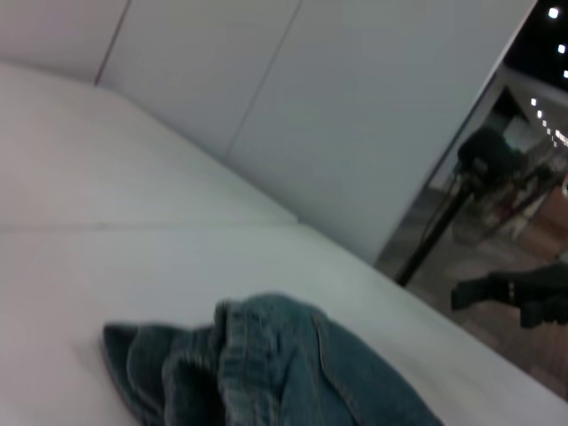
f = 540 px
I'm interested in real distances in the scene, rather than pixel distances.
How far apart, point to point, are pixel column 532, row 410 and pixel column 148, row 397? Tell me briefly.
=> Looks like 55.3 cm.
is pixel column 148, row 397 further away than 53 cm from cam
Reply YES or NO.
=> NO
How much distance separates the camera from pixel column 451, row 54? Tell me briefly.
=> Maybe 92.9 cm.
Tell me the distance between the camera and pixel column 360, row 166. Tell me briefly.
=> Close to 100.2 cm.
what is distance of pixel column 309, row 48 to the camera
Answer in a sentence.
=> That's 105.3 cm.
